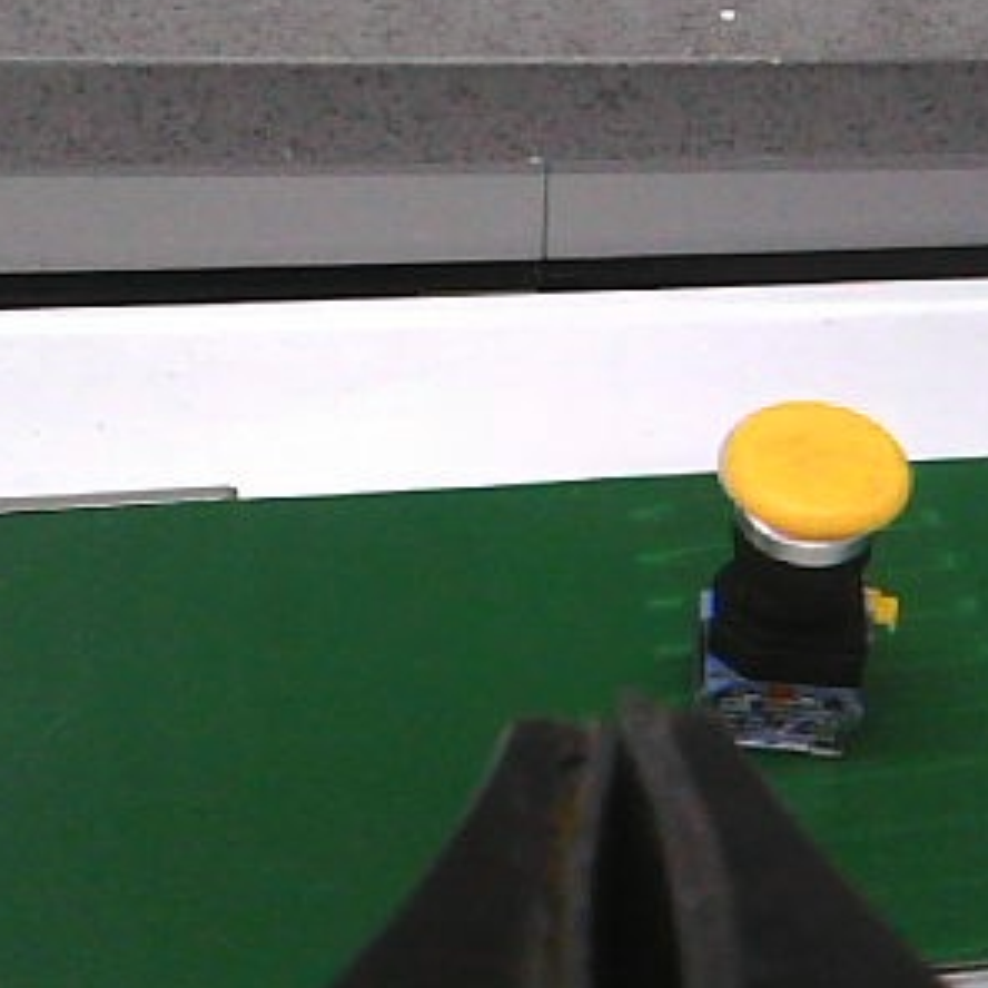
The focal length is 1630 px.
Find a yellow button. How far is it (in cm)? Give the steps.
Pixel: (819, 472)
Edges: (722, 470), (909, 470)
Apparent span = 909 − 722 = 187 px
Actual span ≈ 3.7 cm
Distance from the camera = focal length × actual span ÷ apparent span = 1630 × 3.7 ÷ 187 = 32.3 cm
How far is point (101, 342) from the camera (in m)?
0.567
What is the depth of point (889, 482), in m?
0.325
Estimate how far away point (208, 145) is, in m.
0.545
